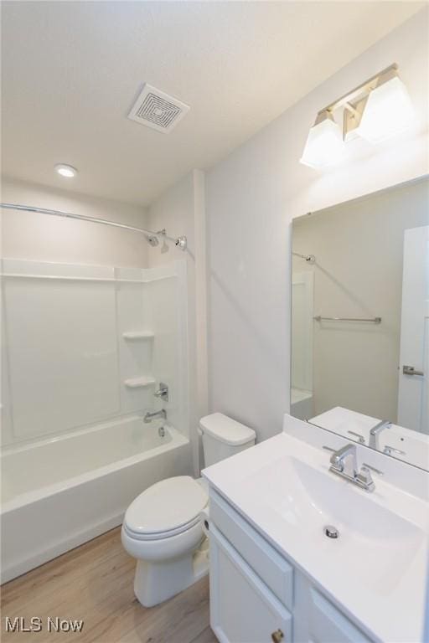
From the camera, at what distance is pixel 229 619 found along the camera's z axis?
1014 mm

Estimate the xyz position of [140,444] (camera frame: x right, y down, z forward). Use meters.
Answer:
(-0.68, 1.13, 2.46)

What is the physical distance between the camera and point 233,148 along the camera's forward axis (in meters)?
1.65

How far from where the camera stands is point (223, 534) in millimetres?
1003

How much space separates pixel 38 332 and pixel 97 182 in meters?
1.26

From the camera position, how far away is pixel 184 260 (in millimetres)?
2037

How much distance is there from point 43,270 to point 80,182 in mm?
736

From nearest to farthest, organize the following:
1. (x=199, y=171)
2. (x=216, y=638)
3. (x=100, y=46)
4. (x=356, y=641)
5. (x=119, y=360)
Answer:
(x=356, y=641), (x=100, y=46), (x=216, y=638), (x=199, y=171), (x=119, y=360)

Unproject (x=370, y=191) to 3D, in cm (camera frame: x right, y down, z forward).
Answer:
(61, -51, 105)

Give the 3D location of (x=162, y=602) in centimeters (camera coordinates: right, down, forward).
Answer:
(-26, 141, 135)

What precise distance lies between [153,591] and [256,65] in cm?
243

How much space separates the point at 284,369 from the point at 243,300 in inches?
19.5

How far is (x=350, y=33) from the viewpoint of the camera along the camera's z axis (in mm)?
955

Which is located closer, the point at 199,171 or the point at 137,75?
the point at 137,75

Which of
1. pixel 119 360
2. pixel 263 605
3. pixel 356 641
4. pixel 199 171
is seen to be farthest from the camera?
pixel 119 360

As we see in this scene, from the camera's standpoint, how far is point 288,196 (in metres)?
1.35

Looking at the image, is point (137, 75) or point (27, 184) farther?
point (27, 184)

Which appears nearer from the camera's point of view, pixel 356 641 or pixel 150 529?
pixel 356 641

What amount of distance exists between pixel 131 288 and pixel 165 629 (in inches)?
88.2

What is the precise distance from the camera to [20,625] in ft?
4.13

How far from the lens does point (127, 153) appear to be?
1672 mm

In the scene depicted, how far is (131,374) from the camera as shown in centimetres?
255

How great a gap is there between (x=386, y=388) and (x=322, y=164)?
95 cm
